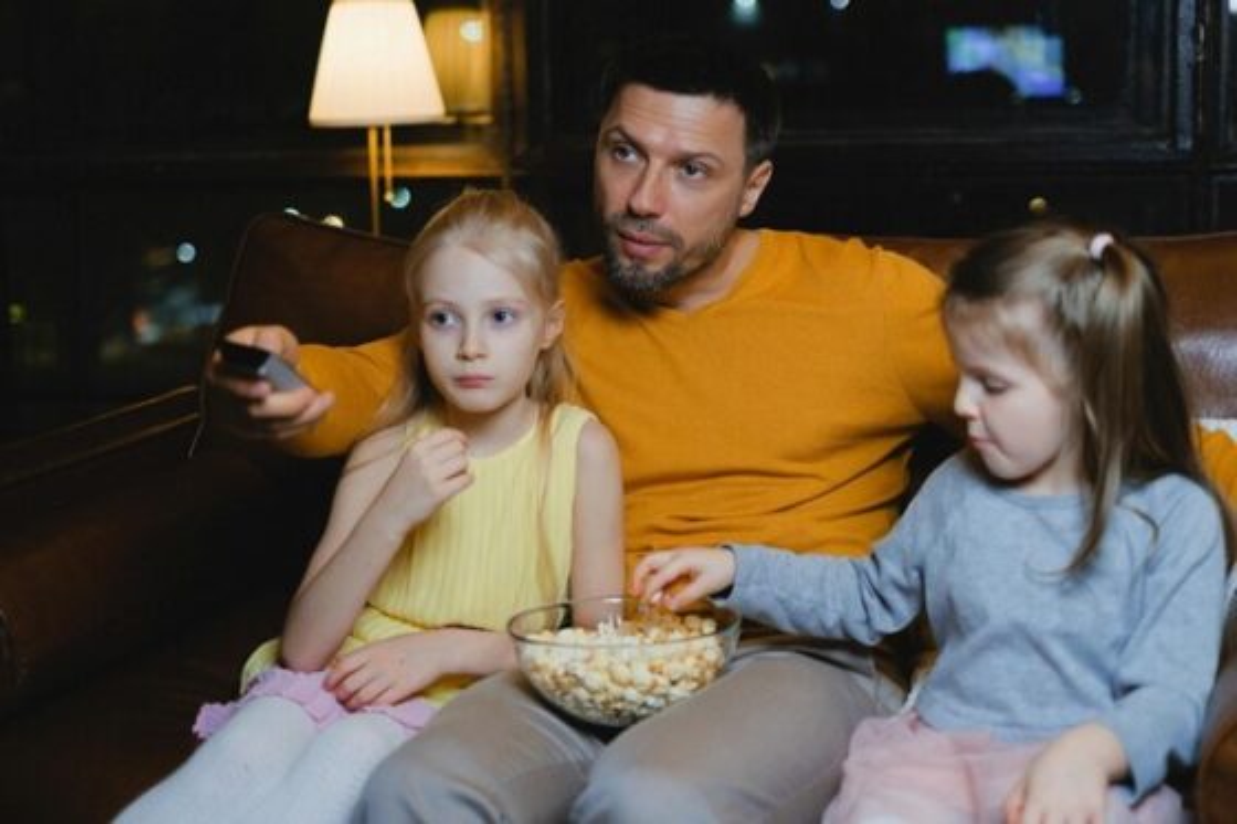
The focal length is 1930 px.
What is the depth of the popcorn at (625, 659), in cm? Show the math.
Opposite edges: (510, 632), (736, 644)
Physical size ≈ 22.6 cm
Size in the image = √((736 - 510)² + (644 - 632)²) = 226 px
Distance = focal length · physical size / size in the image = 1930 · 22.6 / 226 = 193.0 cm
